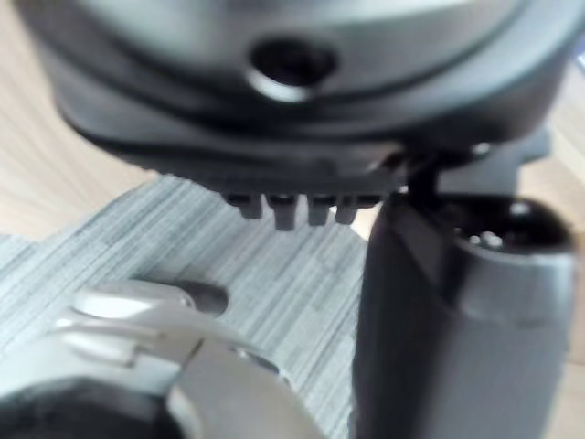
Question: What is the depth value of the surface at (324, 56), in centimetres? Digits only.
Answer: 4.0

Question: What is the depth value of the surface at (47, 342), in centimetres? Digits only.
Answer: 11.7

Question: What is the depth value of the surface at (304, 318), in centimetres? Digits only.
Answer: 62.3

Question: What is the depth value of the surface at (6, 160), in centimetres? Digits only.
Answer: 29.4

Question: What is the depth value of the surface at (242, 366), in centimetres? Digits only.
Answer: 13.1

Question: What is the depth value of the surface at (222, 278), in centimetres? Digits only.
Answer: 58.5

